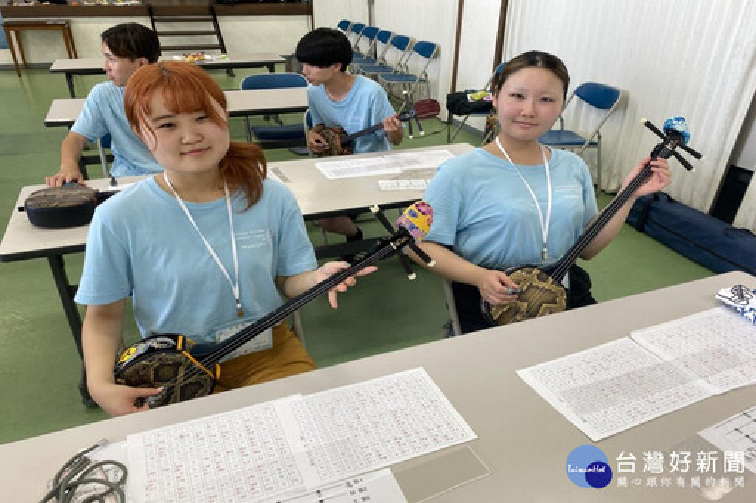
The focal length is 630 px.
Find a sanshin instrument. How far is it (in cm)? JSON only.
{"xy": [205, 369], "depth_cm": 106.3}
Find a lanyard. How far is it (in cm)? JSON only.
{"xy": [210, 248], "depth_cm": 110.2}
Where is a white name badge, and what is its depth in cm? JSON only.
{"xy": [250, 345], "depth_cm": 119.1}
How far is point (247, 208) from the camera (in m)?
1.131
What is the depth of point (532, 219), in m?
1.313
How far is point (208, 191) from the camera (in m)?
1.121
